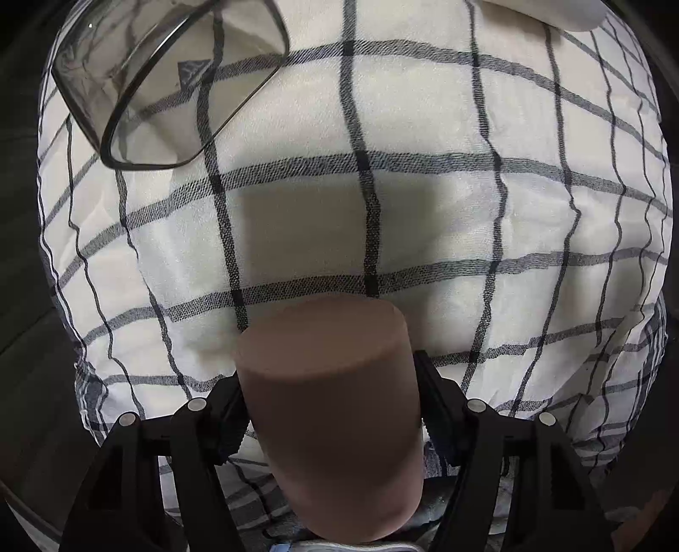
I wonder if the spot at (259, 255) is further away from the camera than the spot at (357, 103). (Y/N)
Y
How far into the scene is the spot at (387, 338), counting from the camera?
7.4 cm
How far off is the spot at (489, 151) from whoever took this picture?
8.7 cm
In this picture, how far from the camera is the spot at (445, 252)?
10.5 cm
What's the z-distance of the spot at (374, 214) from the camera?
10.1 cm
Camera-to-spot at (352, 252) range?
10.7 cm
